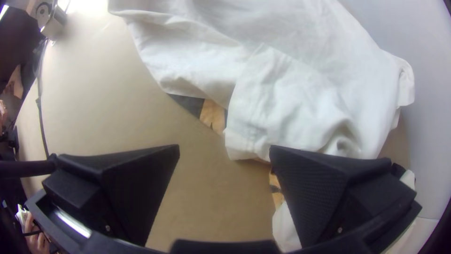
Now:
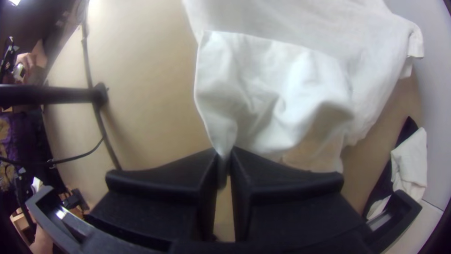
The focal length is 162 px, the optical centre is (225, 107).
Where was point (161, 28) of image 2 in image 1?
[96, 106]
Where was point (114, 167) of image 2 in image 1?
hidden
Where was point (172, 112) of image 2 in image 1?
hidden
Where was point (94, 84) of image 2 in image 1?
[49, 153]
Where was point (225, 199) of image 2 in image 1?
out of view
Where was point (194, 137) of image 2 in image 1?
hidden
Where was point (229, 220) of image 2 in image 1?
out of view
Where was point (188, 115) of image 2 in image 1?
hidden
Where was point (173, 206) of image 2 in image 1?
on the gripper
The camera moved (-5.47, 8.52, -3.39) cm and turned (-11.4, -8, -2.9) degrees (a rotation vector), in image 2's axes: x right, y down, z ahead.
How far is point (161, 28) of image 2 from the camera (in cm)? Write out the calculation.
Match in image 1: (96, 106)
Lens distortion: too large to triangulate
Depth ≈ 23.6 cm
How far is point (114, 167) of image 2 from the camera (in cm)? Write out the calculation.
Match in image 1: hidden, so can't triangulate
Depth ≈ 25.6 cm
